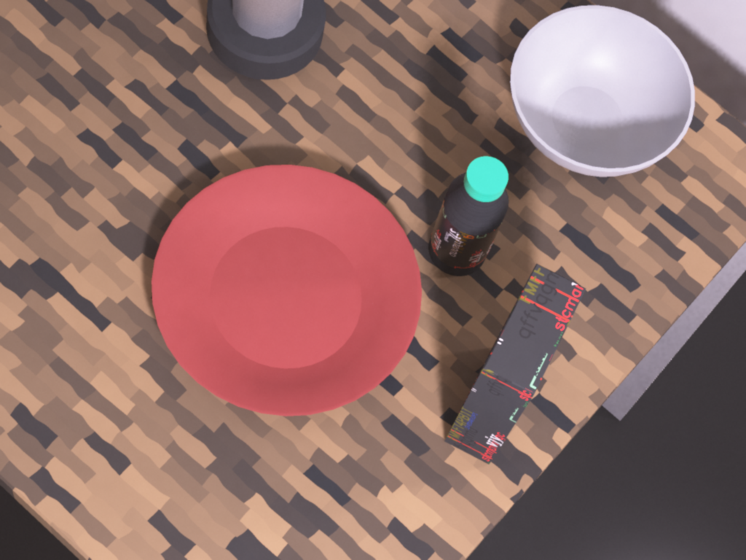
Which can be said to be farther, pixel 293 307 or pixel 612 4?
pixel 612 4

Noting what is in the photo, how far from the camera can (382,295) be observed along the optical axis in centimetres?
130.0

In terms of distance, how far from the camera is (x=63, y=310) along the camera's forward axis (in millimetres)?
1276

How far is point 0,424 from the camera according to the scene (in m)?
1.238

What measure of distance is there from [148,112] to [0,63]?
12.4 cm

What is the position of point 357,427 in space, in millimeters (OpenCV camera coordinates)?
(-12, 110, 1268)

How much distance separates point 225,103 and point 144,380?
0.241 m

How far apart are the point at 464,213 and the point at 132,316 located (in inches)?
10.40

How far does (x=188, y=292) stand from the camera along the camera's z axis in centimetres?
128.2

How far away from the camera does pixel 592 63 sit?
1.397m

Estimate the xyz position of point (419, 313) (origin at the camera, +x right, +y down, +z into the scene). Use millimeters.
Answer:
(35, 26, 1282)

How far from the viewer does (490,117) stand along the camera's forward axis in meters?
1.381

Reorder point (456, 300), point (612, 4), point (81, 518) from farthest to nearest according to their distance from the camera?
point (612, 4) > point (456, 300) > point (81, 518)

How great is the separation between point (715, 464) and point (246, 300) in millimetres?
1136

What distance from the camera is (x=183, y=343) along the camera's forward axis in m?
1.258

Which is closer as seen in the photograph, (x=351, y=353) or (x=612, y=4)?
(x=351, y=353)

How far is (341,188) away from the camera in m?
1.317
